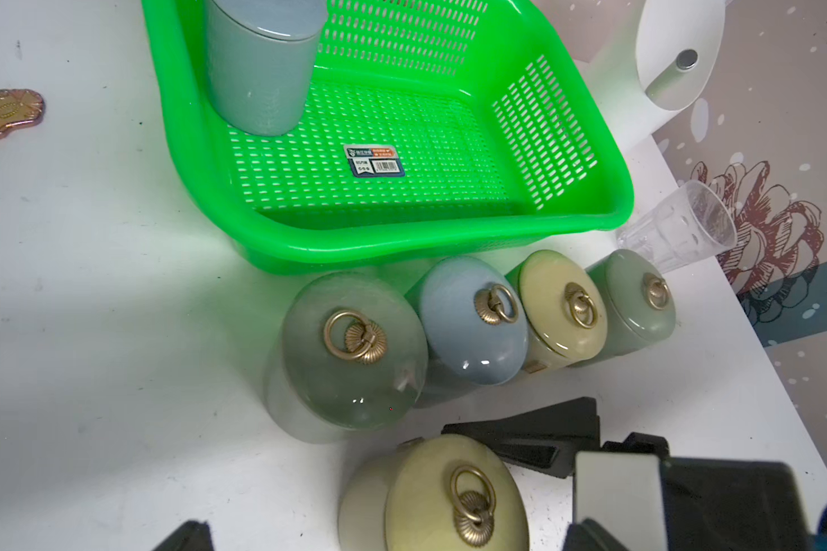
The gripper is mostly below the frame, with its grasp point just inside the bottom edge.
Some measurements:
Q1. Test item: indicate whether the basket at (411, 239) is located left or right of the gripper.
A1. Right

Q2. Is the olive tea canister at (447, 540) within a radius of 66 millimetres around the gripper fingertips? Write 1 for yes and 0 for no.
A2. 0

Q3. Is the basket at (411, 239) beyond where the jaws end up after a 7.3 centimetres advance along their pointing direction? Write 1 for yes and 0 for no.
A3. 1

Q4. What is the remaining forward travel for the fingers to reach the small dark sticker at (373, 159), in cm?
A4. 31.6 centimetres

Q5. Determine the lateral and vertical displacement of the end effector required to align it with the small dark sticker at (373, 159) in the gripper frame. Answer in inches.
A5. 0.6 inches left, then 2.1 inches up

